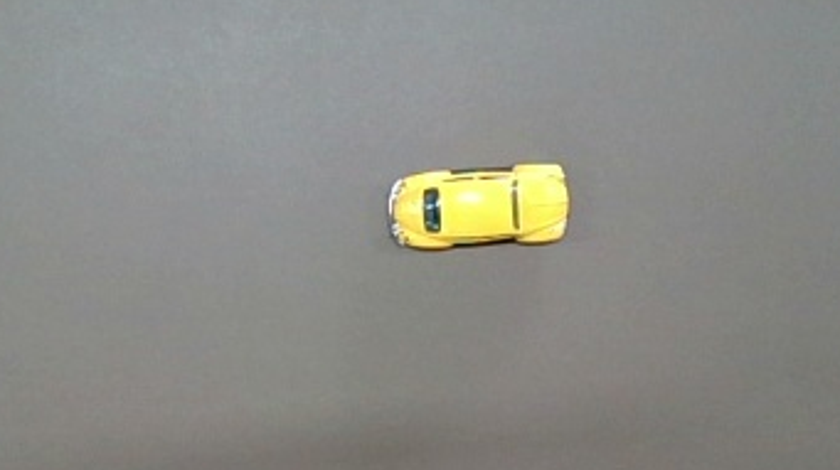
1. Find the distance between the yellow beetle car and the camera.
I'd estimate 568 mm.
2. The yellow beetle car, length end to end?
That's around 106 mm.
3. Is the yellow beetle car more than 19 mm wide, edge to edge?
Yep
